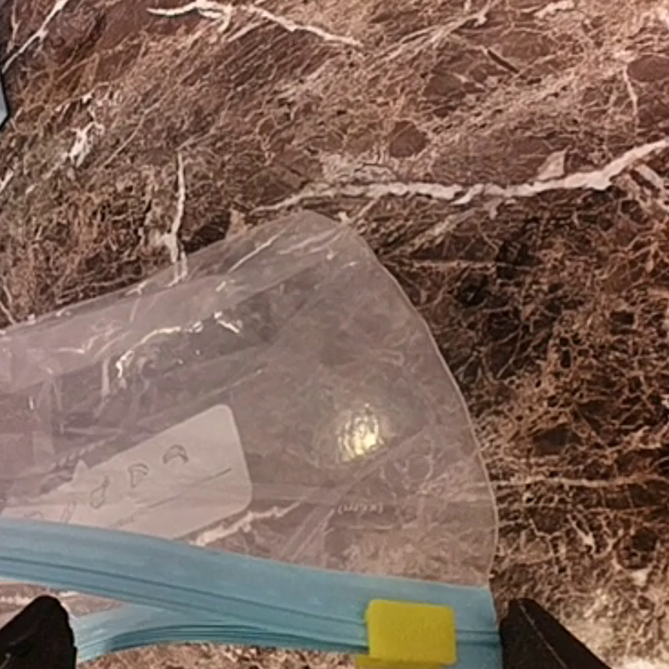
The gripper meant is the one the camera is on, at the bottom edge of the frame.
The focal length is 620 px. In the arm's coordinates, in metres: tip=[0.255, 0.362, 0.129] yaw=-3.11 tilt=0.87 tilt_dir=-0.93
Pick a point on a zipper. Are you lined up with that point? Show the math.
Zipper: pixel (188, 593)
Where the gripper would land if lowered vertically: (285, 637)
Gap right in the picture: about -0.011 m
Gap up in the picture: about 0.008 m
Picture right, in the arm's axes = (cos(yaw), sin(yaw)) = (cos(-3.11), sin(-3.11)) = (-1.000, -0.032)
Picture up, in the arm's axes = (-sin(yaw), cos(yaw)) = (0.032, -1.000)
Move = gap right * picture right + gap up * picture up = -0.011 * (-1.000, -0.032) + 0.008 * (0.032, -1.000) = (0.011, -0.008) m
Target = tip + move = (0.255, 0.362) + (0.011, -0.008) = (0.266, 0.354) m
Length of the move = sqrt(0.011^2 + (-0.008)^2) = 0.014 m
Lined up (within 0.02 m)? 0.014 < 0.02, so yes
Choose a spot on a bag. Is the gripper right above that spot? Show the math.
Bag: pixel (220, 451)
Where the gripper would land if lowered vertically: (285, 637)
Gap right in the picture: about -0.095 m
Gap up in the picture: about 0.035 m
Picture right, in the arm's axes = (cos(yaw), sin(yaw)) = (cos(-3.11), sin(-3.11)) = (-1.000, -0.032)
Picture up, in the arm's axes = (-sin(yaw), cos(yaw)) = (0.032, -1.000)
Move = gap right * picture right + gap up * picture up = -0.095 * (-1.000, -0.032) + 0.035 * (0.032, -1.000) = (0.096, -0.032) m
Target = tip + move = (0.255, 0.362) + (0.096, -0.032) = (0.351, 0.330) m
Length of the move = sqrt(0.096^2 + (-0.032)^2) = 0.101 m
Lined up (within 0.02 m)? 0.101 >= 0.02, so no
